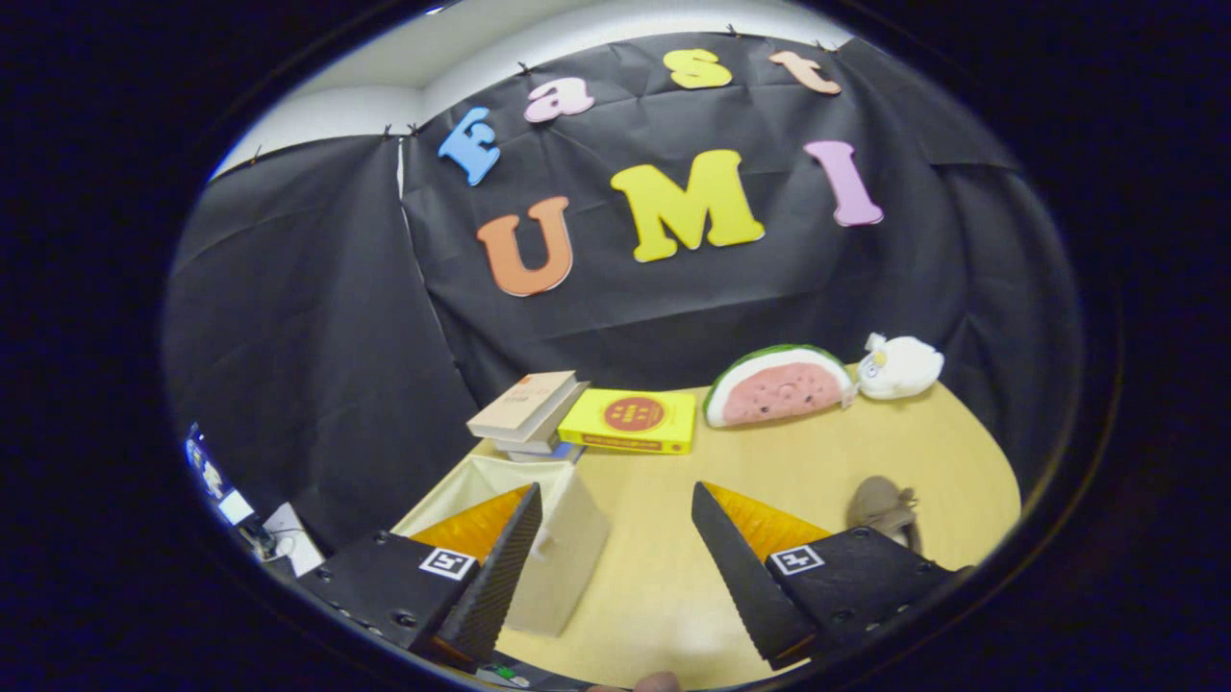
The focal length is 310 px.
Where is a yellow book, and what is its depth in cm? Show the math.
Location: (639, 421)
Edges: (564, 417), (694, 424)
Size in pixels = sqrt((694 - 564)^2 + (424 - 417)^2) = 130 px
Real size: about 26.7 cm
Distance from the camera = focal length * real size / size in pixels = 310 * 26.7 / 130 = 63.7 cm
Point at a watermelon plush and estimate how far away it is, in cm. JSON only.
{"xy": [789, 381], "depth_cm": 51.3}
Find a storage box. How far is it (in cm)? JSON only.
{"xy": [570, 539], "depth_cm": 28.5}
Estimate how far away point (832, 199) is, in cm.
58.2
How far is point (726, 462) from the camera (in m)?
0.482
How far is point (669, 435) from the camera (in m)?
0.543
